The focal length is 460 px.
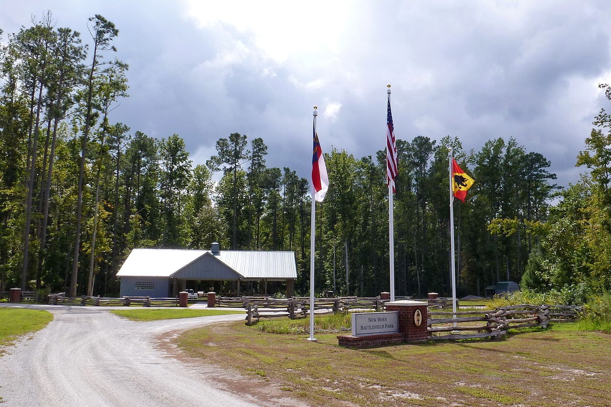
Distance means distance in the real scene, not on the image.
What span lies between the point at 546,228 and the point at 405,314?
16.9 m

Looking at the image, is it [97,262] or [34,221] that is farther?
[97,262]

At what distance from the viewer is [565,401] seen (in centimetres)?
697

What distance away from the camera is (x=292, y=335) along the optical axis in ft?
51.5

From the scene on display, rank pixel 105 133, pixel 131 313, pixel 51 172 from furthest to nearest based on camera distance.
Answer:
1. pixel 105 133
2. pixel 51 172
3. pixel 131 313

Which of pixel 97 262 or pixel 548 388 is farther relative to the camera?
pixel 97 262

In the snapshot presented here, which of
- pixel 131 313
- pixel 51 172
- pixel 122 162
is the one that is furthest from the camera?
pixel 122 162

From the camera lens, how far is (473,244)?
179 feet

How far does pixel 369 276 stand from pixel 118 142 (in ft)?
113

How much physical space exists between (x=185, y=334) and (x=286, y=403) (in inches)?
404

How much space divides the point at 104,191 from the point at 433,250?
41.5m

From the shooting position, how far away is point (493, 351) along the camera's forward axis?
11820mm

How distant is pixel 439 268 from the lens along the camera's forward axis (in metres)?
56.6

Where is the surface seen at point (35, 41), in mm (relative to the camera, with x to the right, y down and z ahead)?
(-21593, -12944, 36406)

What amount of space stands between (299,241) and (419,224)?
2056cm

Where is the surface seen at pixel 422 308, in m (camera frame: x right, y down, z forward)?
(3.51, 3.15, 13.63)

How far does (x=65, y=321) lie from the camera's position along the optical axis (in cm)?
1995

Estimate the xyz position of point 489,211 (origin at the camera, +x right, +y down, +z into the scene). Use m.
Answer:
(21.83, 0.96, 54.00)

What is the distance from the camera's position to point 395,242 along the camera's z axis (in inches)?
2287

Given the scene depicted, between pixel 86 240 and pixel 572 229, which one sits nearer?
pixel 572 229

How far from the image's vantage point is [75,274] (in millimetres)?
36688

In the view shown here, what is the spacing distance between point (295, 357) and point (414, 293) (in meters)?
49.3

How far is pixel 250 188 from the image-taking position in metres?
62.0
